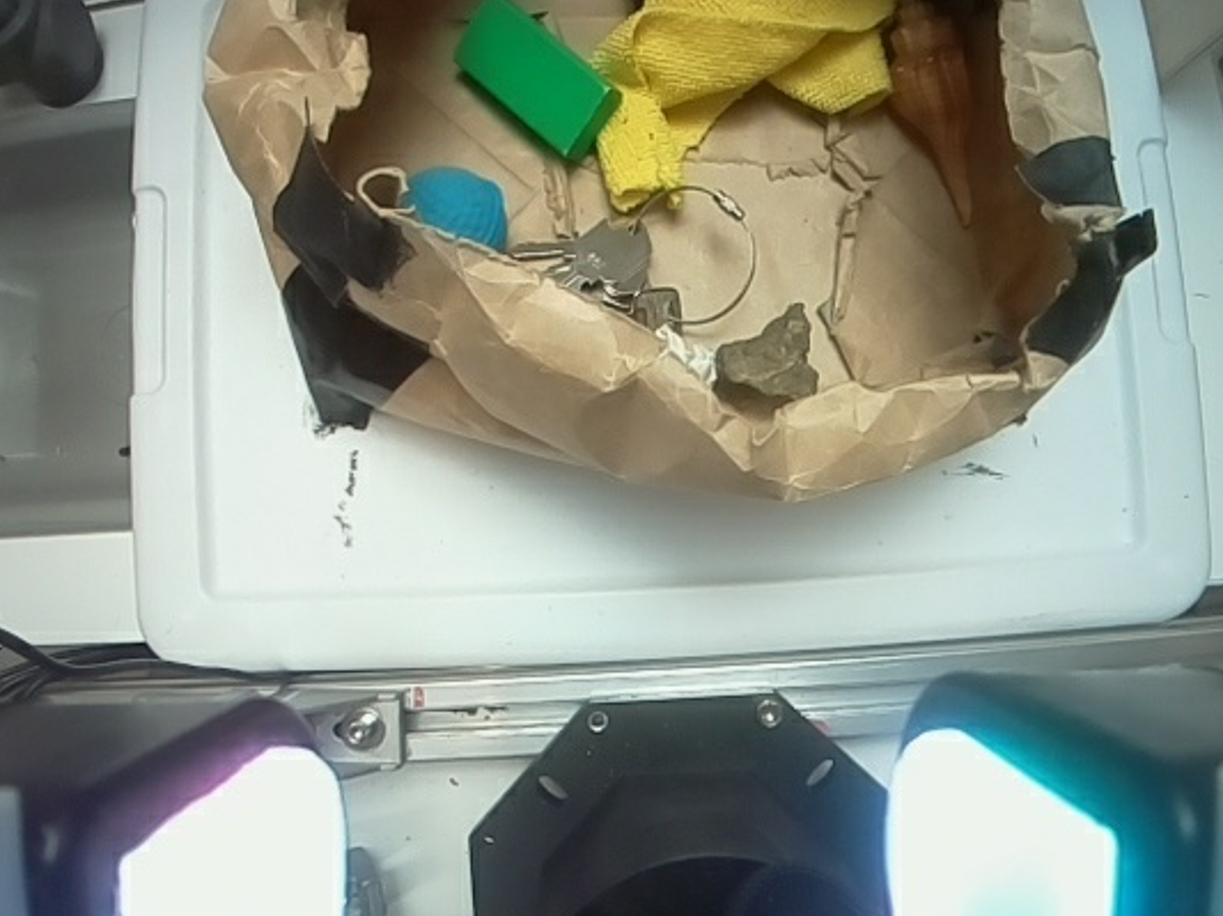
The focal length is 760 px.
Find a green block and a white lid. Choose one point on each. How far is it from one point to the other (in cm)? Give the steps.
Green block: pixel (535, 70), depth ≈ 26.9 cm
White lid: pixel (652, 549), depth ≈ 28.2 cm
Gap in the image plane ≈ 17.9 cm
Depth gap = 28.2 - 26.9 = 1.3 cm
Distance = √(gap in the image plane² + depth gap²) = √(17.9² + 1.3²) = 17.9 cm
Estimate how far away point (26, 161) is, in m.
0.323
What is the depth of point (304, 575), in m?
0.285
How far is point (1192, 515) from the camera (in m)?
0.280
